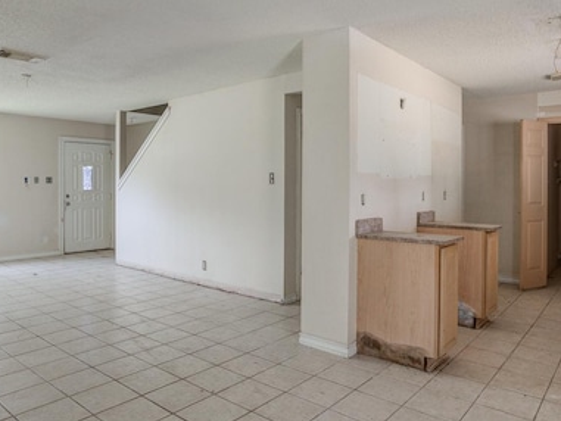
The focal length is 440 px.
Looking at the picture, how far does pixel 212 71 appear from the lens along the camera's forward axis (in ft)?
15.3

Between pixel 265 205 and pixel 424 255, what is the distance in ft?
7.43

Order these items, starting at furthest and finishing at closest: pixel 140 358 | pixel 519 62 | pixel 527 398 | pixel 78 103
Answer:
pixel 78 103 > pixel 519 62 > pixel 140 358 > pixel 527 398

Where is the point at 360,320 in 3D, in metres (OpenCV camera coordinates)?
(0.62, 0.86, 3.55)

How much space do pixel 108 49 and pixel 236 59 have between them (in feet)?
3.90

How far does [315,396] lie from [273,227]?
7.99 ft

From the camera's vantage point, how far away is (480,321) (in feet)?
13.9

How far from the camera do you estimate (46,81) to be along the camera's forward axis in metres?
5.10

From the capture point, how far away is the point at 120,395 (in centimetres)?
281

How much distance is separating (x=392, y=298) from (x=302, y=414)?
45.9 inches

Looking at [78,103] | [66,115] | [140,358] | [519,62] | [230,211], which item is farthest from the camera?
[66,115]

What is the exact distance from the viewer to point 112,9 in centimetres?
299

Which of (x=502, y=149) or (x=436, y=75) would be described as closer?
(x=436, y=75)

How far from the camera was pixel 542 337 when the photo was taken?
3.93 m

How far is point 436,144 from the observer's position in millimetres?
4996

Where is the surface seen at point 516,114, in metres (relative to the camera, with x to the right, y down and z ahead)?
(3.16, -1.31, 5.94)

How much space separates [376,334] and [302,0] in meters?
2.50

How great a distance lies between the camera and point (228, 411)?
263 cm

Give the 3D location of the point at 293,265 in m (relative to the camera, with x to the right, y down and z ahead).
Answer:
(0.15, 0.62, 5.09)

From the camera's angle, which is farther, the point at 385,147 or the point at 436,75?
the point at 436,75

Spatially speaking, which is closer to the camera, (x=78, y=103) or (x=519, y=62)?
(x=519, y=62)

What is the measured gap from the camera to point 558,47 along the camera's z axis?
12.6 ft

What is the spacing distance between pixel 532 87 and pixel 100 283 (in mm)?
6124
